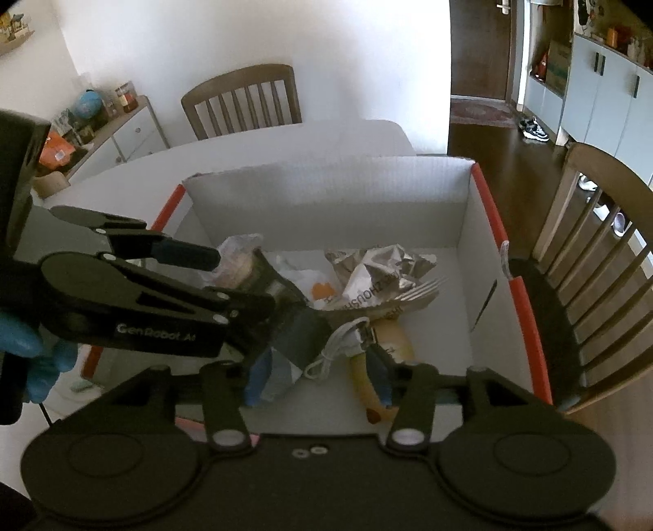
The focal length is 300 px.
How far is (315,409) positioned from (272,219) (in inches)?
6.82

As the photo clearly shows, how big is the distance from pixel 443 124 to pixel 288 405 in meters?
1.203

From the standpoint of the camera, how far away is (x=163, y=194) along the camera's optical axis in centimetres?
45.5

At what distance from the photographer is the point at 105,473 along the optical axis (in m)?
0.037

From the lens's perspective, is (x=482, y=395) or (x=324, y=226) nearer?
(x=482, y=395)

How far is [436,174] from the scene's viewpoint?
222mm

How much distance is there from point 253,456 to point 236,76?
116.1 cm

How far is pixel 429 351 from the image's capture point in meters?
0.232

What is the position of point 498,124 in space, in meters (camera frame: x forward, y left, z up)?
(1.752, -1.324, 1.153)

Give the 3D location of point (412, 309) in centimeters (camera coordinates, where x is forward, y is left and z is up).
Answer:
(19.8, -6.3, -1.9)

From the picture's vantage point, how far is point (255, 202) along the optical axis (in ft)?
0.879

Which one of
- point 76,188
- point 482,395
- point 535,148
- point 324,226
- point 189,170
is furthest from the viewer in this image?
point 535,148

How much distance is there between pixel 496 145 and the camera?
1616 mm

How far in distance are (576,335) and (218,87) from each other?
1.291m

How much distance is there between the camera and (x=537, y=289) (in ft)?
1.809

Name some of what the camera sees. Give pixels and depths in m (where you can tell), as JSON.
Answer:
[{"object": "fork", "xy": [412, 292], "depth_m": 0.191}, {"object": "banana", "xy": [392, 343]}, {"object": "box", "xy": [327, 204], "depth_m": 0.263}, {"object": "coiled white cable", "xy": [339, 351]}, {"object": "dark packet", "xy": [302, 335]}]

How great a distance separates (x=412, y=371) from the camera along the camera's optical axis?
0.091m

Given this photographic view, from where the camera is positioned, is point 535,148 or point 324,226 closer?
point 324,226
